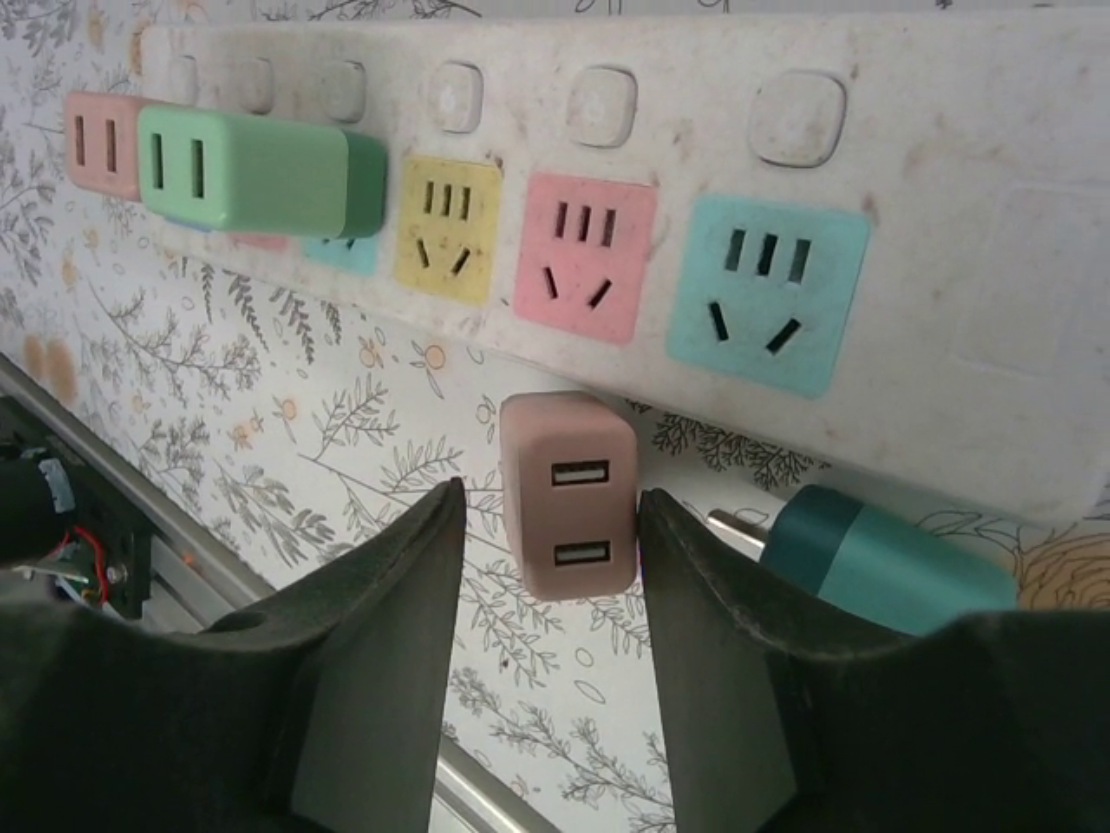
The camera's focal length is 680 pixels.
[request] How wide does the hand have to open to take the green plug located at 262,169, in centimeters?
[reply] Around 2.5 cm
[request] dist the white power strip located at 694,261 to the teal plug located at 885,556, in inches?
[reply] Around 2.7 in
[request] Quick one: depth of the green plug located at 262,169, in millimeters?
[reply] Around 152 mm
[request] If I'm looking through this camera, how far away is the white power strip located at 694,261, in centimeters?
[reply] Around 13.7 cm
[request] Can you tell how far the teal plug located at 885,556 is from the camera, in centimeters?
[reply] Around 13.0 cm
